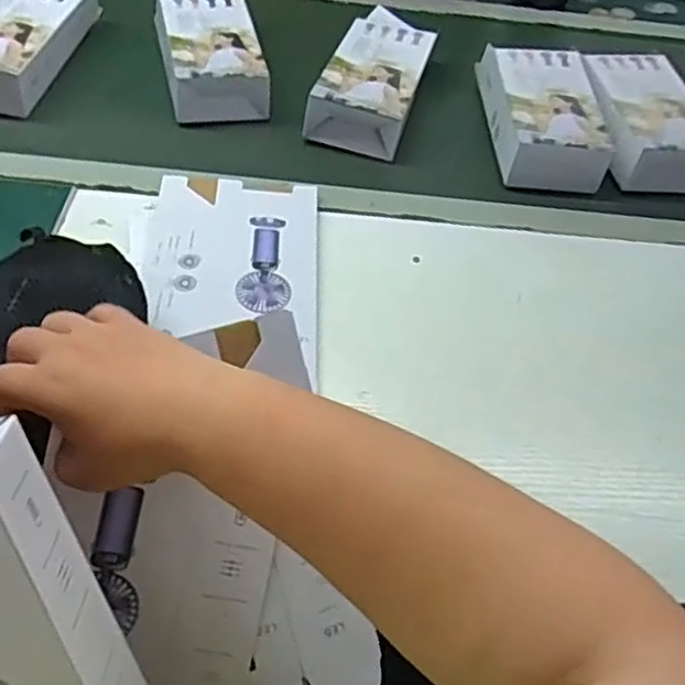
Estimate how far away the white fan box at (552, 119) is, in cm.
77.4
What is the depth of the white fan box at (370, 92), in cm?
79.8
